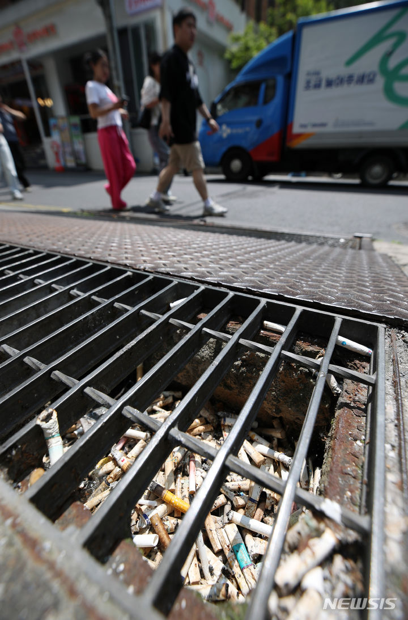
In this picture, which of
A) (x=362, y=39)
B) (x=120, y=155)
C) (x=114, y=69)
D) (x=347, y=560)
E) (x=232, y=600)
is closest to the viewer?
(x=347, y=560)

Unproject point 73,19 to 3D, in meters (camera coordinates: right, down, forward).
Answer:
(-5.58, -12.40, 13.44)

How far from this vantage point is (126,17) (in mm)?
12102

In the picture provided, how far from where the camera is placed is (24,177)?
27.1ft

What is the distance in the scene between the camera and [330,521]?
0.66 meters

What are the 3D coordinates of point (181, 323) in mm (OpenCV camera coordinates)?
(-95, 55, 1335)

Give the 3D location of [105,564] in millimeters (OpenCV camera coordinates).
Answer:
(-194, 501, 620)

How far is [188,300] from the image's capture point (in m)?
1.49

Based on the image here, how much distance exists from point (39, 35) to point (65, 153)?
5.29 m

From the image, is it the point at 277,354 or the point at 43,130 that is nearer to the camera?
the point at 277,354

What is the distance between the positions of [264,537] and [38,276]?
166cm

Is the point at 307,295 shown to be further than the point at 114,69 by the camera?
No

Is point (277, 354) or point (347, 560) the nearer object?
point (347, 560)

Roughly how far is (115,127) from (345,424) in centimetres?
484

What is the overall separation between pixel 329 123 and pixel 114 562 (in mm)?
8952

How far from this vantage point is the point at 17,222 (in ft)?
11.2

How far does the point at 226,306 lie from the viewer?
4.84 feet

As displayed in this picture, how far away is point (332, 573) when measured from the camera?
1.97 ft

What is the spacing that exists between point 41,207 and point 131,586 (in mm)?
6429

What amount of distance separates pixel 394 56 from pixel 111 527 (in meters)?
9.06

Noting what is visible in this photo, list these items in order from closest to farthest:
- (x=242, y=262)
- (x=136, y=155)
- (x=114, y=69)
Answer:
(x=242, y=262) < (x=114, y=69) < (x=136, y=155)

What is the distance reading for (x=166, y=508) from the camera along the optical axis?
1238mm

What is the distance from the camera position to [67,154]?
15516 mm
